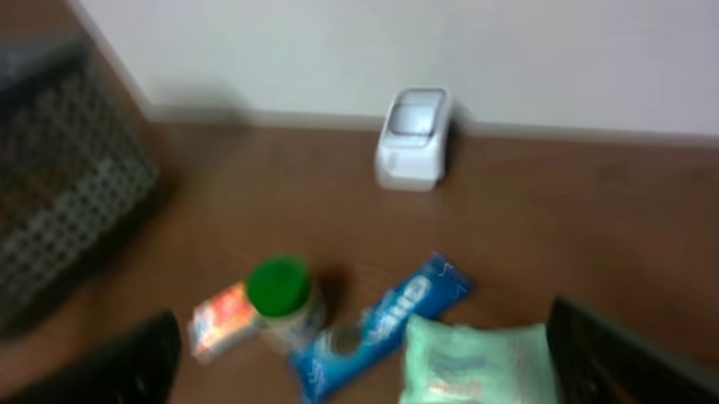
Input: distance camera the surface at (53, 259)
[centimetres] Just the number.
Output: 50.2
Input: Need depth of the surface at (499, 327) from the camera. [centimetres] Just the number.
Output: 35.9
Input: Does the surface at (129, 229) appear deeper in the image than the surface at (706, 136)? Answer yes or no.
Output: Yes
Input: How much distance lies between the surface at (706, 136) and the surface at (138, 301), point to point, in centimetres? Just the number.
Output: 77.8
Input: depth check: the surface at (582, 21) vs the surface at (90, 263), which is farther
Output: surface at (90, 263)
